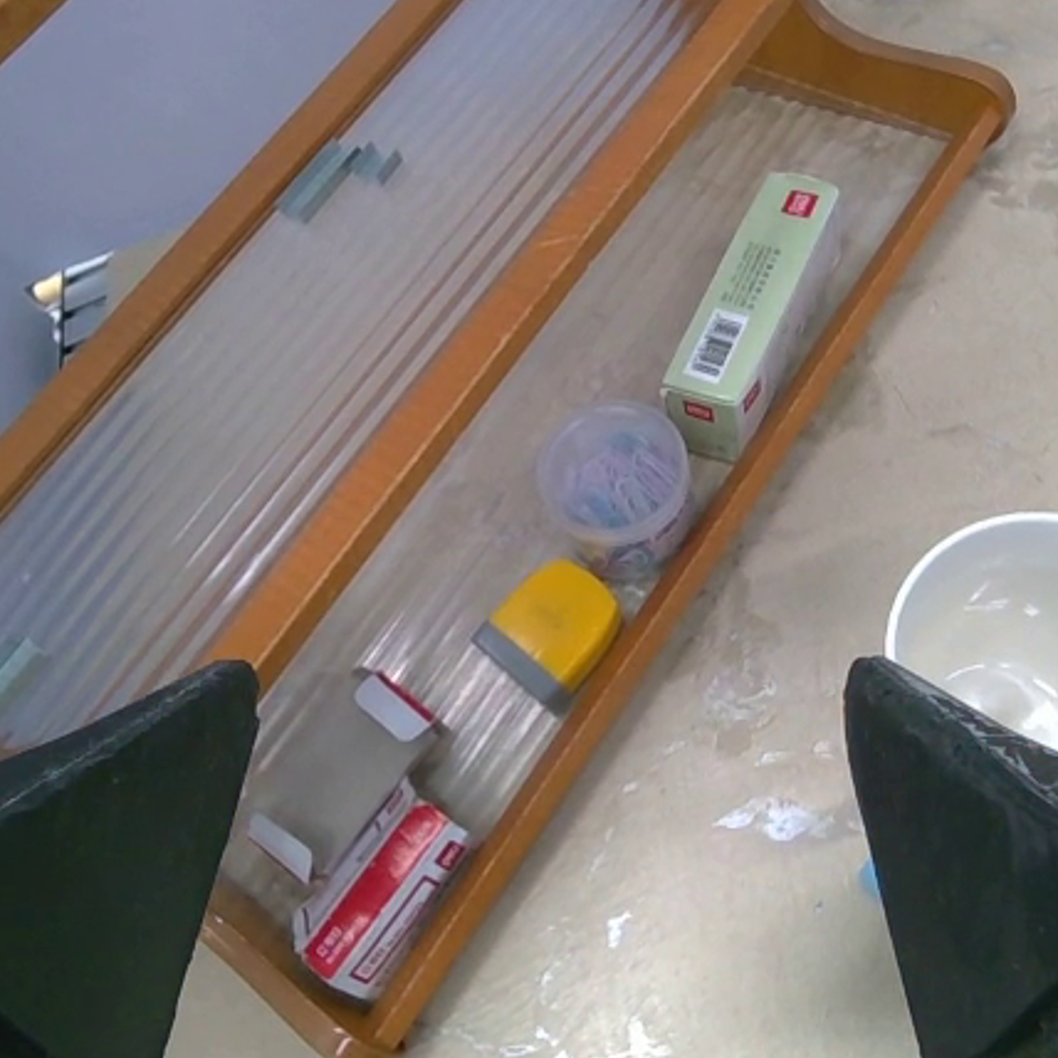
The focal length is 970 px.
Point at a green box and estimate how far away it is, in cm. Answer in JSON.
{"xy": [732, 362], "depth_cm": 38.2}
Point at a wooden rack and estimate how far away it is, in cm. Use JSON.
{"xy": [861, 72], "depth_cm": 47.1}
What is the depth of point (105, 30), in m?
0.502
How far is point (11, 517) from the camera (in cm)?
30.6
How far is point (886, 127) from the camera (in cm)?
48.8
